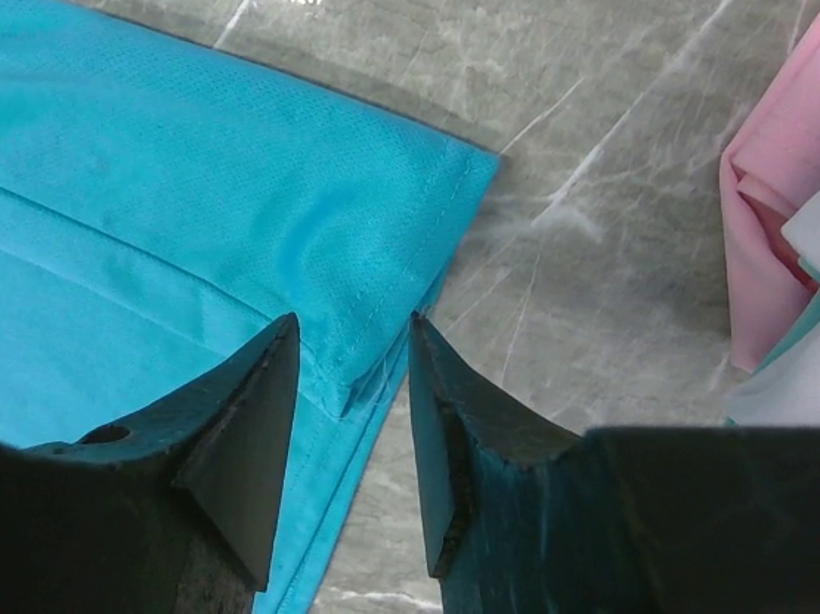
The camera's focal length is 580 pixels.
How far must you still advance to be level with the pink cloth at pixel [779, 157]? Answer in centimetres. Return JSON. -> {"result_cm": 4.0}
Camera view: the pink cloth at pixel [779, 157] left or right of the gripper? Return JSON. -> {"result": "right"}
